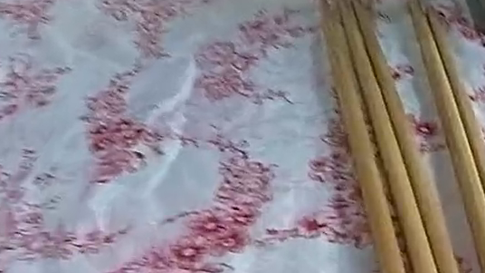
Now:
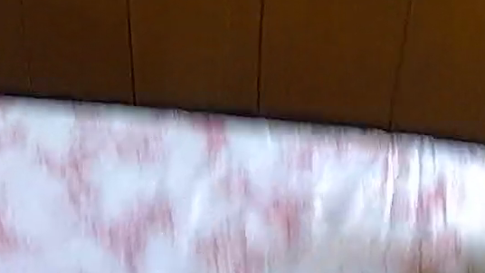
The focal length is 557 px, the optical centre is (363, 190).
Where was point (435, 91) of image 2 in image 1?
out of view
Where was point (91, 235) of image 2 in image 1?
out of view
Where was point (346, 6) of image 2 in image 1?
out of view
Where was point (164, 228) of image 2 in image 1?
out of view
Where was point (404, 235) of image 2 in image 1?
out of view
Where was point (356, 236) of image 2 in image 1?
out of view
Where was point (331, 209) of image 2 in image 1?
out of view
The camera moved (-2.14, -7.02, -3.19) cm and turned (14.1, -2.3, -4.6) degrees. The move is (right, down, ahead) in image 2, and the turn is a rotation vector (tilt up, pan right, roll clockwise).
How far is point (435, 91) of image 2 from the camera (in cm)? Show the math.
Match in image 1: out of view, so can't triangulate
Depth by eye ≈ 147.7 cm
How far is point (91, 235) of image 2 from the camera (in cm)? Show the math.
Match in image 1: out of view, so can't triangulate
Depth by eye ≈ 29.3 cm
